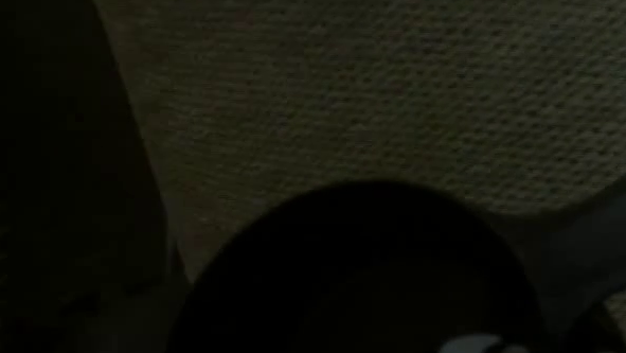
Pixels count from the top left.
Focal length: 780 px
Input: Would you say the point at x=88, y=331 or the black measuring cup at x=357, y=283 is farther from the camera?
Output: point at x=88, y=331
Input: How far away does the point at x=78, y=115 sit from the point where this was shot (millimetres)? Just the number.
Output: 991
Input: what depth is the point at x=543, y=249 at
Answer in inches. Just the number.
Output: 6.1
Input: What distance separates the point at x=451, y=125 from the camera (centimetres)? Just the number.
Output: 20.8
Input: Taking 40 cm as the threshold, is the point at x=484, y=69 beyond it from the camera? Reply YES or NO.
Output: NO
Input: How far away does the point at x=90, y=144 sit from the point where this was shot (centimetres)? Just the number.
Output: 99.1
